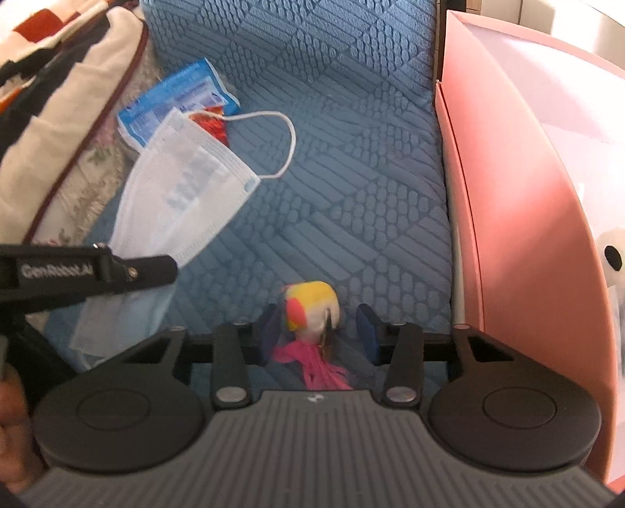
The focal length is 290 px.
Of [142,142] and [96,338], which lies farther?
[142,142]

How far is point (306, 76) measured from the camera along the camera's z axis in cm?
32.0

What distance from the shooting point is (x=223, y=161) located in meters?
0.192

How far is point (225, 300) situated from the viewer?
0.658ft

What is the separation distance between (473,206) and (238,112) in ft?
0.961

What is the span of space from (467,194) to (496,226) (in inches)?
2.42

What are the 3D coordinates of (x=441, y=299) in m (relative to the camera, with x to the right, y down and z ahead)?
(0.084, 0.040, 0.182)

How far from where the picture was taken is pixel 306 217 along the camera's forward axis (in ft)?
0.760

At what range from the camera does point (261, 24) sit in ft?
0.874

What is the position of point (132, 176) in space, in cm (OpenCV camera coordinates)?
(-12.2, -4.3, 16.2)

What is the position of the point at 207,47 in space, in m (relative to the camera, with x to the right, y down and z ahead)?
(-0.144, -0.251, 0.300)

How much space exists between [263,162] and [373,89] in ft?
0.521

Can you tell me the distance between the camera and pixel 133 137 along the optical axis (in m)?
0.287

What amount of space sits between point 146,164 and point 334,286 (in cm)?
15.4

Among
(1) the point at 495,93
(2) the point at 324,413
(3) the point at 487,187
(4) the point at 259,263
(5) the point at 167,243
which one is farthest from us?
(4) the point at 259,263

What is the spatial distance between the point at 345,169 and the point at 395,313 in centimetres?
13.5

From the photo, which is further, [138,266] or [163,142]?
[163,142]

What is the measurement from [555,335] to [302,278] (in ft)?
0.530

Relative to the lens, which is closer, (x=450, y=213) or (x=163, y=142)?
(x=163, y=142)

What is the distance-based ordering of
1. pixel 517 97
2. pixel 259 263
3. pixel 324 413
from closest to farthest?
pixel 324 413 < pixel 517 97 < pixel 259 263

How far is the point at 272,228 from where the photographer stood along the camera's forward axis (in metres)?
0.230

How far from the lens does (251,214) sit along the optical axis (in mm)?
240

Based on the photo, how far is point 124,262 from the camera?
129 millimetres
